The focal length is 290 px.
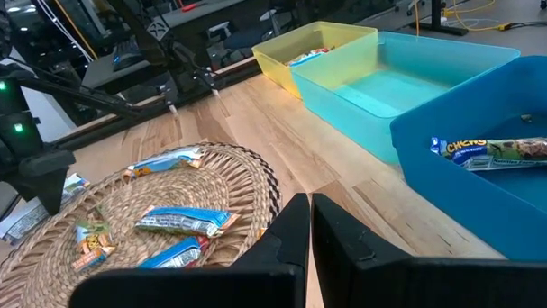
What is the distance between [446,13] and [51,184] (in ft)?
10.269

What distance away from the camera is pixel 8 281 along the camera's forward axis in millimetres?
367

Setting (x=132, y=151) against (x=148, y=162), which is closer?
(x=148, y=162)

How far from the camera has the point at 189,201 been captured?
1.273ft

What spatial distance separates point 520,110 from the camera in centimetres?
32.6

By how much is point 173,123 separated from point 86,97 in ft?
0.722

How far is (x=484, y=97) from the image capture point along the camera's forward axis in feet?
1.011

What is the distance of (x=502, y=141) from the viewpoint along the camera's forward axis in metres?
0.279

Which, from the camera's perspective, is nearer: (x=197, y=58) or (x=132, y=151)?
(x=132, y=151)

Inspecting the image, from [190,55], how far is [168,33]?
0.064 metres

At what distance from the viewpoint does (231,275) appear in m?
0.037

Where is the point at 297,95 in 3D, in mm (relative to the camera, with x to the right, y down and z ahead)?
(45, -109, 547)

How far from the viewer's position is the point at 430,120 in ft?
0.972

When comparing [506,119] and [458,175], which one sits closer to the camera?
[458,175]

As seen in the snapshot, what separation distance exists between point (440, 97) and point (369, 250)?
28.1 cm

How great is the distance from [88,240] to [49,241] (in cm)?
9.7

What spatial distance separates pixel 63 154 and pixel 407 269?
0.501 meters

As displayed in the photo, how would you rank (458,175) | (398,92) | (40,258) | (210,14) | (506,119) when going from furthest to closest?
1. (210,14)
2. (398,92)
3. (40,258)
4. (506,119)
5. (458,175)

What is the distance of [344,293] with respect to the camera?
0.066 meters

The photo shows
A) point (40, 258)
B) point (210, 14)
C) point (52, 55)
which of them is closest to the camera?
point (40, 258)

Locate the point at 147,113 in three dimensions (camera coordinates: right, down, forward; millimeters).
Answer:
(-292, -96, 705)

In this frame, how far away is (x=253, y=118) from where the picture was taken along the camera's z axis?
0.545 m

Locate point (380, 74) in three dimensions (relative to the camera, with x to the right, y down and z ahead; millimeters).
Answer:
(193, -144, 528)
